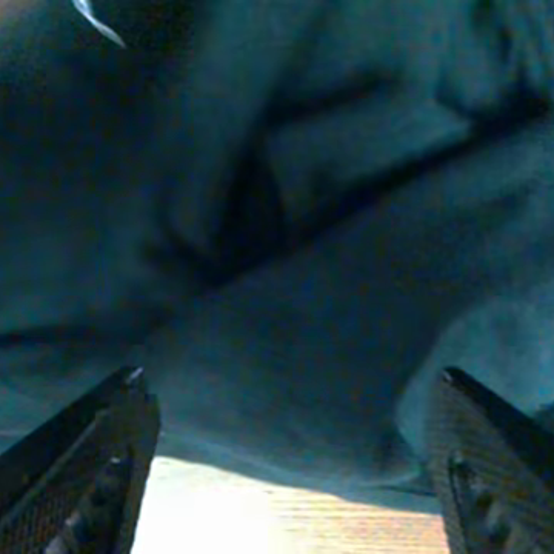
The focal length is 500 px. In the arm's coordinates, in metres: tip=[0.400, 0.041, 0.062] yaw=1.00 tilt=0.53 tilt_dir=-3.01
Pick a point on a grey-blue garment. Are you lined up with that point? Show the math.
Grey-blue garment: at (300, 202)
Going straight down, the gripper lands at: (359, 382)
Error right in the image ≈ -0.018 m
Error up in the image ≈ 0.055 m
Image right, in the arm's axes = (cos(yaw), sin(yaw)) = (cos(1.00), sin(1.00)) = (0.540, 0.841)
Image up, in the arm's axes = (-sin(yaw), cos(yaw)) = (-0.841, 0.540)
Move = error right × image right + error up × image up = -0.018 × (0.540, 0.841) + 0.055 × (-0.841, 0.540) = (-0.056, 0.015) m
Target = tip + move = (0.400, 0.041) + (-0.056, 0.015) = (0.344, 0.056) m
Length of the move = √((-0.056)² + 0.015²) = 0.058 m
Lined up (within 0.02 m)? 0.058 ≥ 0.02, so no
